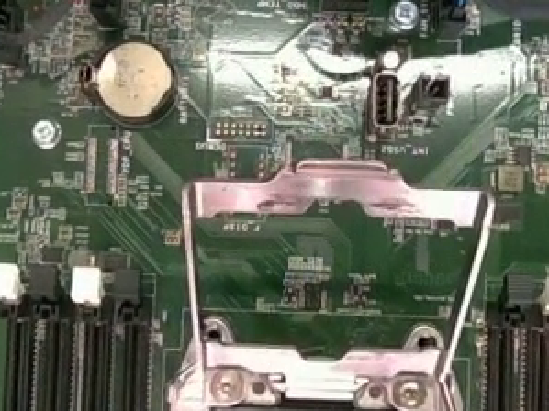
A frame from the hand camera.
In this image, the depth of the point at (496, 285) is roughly 19 cm.
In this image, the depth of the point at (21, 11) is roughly 20 cm.
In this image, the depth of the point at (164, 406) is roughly 19 cm.
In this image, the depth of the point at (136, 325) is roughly 19 cm.
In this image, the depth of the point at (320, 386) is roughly 18 cm.
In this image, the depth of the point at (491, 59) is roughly 20 cm.
